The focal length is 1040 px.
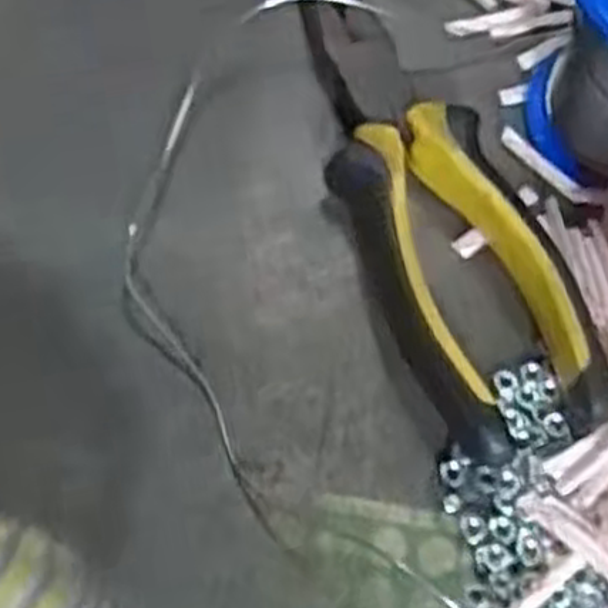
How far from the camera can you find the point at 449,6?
12.94 inches

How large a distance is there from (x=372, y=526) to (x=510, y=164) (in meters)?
0.115

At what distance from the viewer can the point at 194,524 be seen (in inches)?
9.98

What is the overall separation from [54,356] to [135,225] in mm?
43

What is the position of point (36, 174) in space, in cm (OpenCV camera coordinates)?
(-7.4, -3.6, 29.9)

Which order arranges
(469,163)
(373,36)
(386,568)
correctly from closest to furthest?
1. (386,568)
2. (469,163)
3. (373,36)

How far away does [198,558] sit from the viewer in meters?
0.250

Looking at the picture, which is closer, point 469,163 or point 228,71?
point 469,163

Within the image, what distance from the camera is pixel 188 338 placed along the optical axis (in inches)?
11.09

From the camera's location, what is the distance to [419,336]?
0.911ft

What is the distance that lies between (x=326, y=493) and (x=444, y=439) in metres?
0.034

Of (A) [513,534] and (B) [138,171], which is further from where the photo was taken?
(B) [138,171]

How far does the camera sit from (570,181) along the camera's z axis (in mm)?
297

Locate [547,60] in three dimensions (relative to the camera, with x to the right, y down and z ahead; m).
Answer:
(0.075, -0.075, 0.316)

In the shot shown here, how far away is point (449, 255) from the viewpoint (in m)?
0.290

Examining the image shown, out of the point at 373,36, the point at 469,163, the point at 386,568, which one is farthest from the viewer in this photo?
the point at 373,36

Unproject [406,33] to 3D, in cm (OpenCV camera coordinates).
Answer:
(3.1, -8.2, 31.7)

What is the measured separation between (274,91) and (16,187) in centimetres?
7.9

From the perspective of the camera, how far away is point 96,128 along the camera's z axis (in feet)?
1.001

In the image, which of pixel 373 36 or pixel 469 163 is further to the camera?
pixel 373 36

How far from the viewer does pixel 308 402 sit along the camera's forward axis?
27.2 centimetres

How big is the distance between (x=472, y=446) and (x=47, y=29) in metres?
0.175

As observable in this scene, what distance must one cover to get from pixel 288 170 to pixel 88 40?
73mm
